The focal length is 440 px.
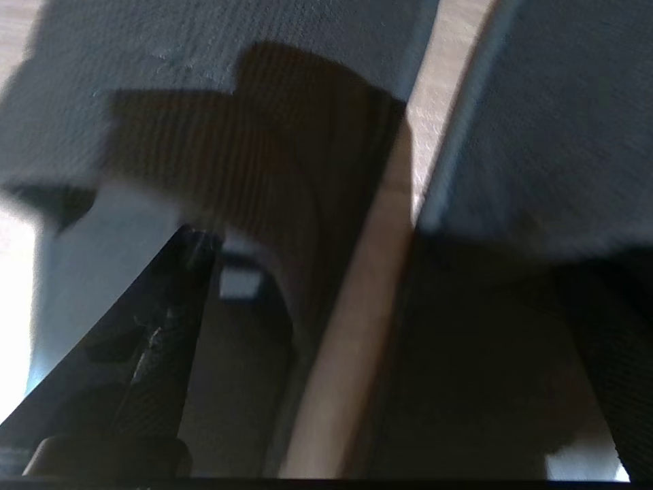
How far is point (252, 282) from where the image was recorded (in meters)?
0.118

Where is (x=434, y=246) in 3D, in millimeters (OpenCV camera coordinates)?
(30, 0, 118)

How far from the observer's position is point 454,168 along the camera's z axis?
0.115m

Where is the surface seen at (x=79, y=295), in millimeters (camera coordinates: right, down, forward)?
(-69, 14, 125)

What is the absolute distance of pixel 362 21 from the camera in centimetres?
11.4

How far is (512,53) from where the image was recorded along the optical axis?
114 mm

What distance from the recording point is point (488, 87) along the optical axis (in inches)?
4.53

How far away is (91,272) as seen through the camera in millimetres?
124

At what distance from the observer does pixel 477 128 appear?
4.52 inches

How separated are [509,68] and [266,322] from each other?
0.094 metres

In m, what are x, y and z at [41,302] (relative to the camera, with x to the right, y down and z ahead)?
(-0.082, 0.017, 0.129)

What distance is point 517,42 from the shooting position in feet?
0.376

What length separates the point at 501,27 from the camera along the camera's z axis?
0.116 meters
